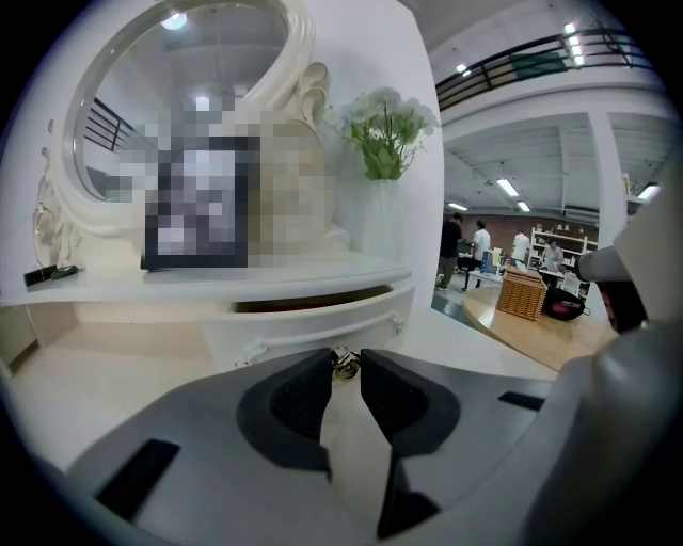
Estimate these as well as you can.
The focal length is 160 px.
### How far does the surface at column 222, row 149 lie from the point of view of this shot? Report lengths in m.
About 0.129 meters.

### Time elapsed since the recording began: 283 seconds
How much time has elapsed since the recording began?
The time elapsed since the recording began is 283 seconds.

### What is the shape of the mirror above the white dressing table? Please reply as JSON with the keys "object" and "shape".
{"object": "mirror", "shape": "oval"}

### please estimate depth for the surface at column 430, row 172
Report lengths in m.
About 0.347 meters.

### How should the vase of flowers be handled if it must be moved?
Gently, keeping it upright

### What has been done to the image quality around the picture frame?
It has been pixelated

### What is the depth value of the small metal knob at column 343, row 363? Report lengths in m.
About 0.101 meters.

